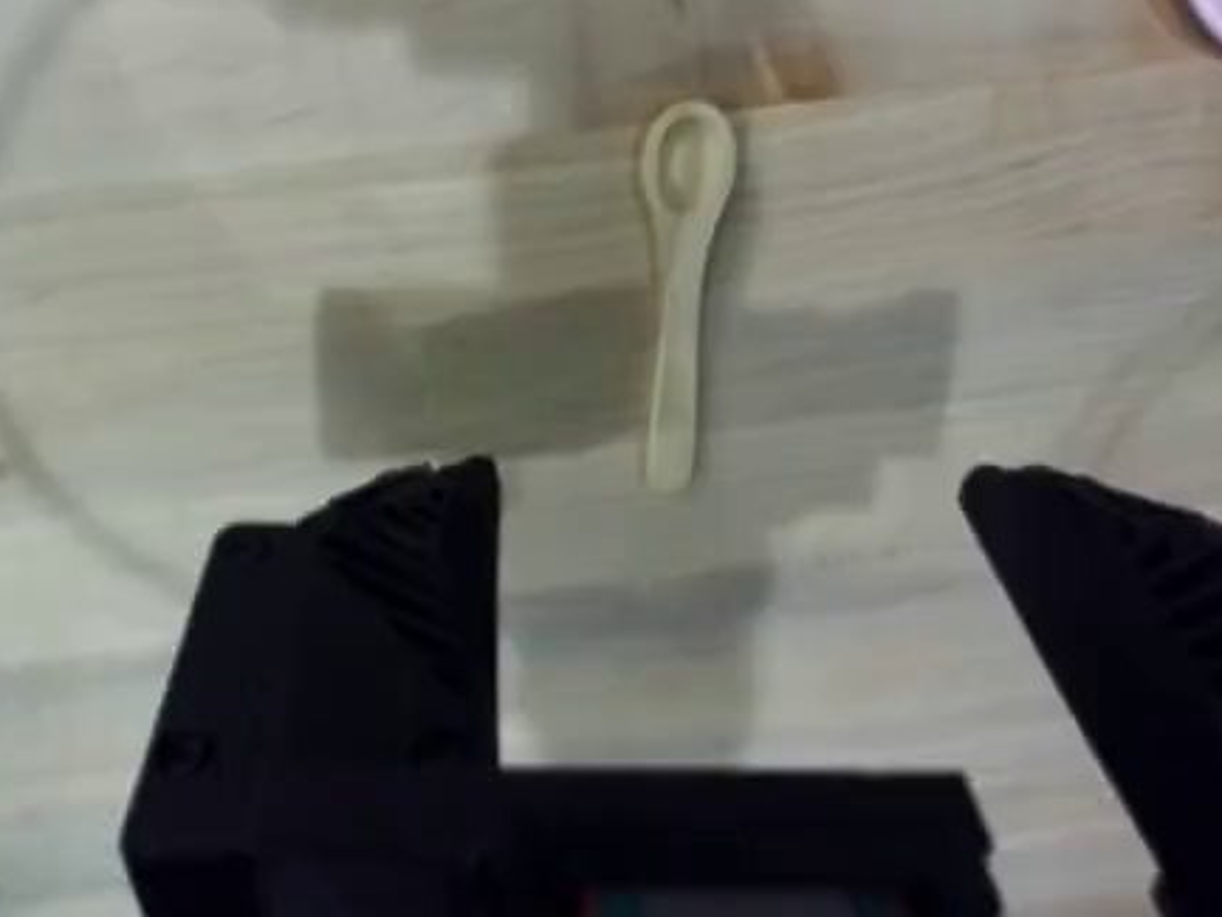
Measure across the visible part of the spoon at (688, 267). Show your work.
Physical span ≈ 11.2 cm
Edge pixels: (688, 100), (688, 486)
Span in pixels = 486 - 100 = 386 px
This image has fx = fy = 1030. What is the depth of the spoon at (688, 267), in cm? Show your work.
Depth = focal length * physical span / span in pixels = 1030 * 11.2 / 386 = 29.9 cm
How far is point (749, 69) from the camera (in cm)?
27.8
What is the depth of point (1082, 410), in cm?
31.3
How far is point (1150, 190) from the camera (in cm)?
29.3
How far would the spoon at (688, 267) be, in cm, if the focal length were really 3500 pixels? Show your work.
Depth = focal length * physical span / span in pixels = 3500 * 11.2 / 386 = 101.6 cm
